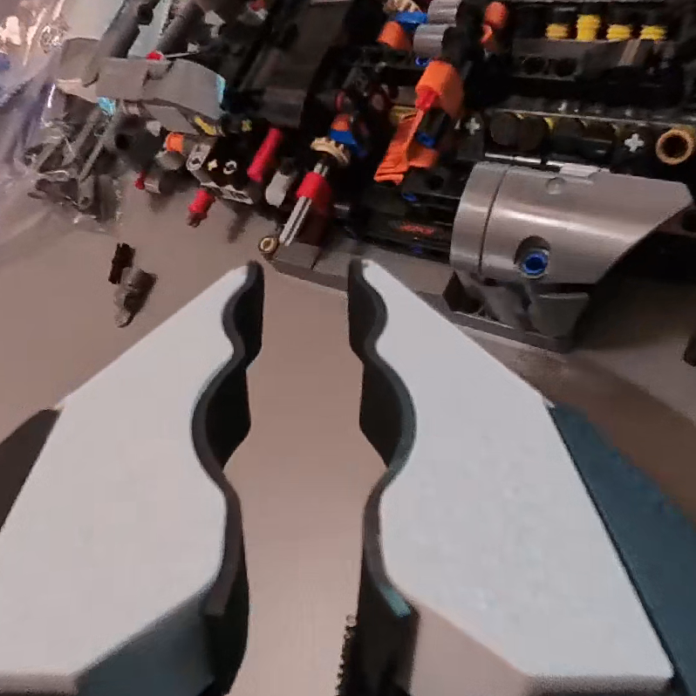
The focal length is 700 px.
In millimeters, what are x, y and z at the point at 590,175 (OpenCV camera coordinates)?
(50, -36, 150)

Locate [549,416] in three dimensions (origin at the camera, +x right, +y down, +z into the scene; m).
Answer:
(0.026, 0.009, 0.095)

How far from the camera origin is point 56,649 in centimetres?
6.3

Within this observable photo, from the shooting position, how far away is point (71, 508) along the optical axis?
7.8cm

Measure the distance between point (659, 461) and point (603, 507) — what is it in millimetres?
97

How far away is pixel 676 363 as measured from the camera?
6.89 inches

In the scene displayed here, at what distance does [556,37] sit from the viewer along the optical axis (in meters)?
0.187

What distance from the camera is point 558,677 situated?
64mm

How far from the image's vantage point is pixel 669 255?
0.170 m

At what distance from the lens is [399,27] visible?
0.222 meters

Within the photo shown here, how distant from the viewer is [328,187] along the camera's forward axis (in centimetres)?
21.3

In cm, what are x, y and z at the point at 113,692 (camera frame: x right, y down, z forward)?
(-2.1, 3.2, 6.3)

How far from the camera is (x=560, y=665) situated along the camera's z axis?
6.5cm
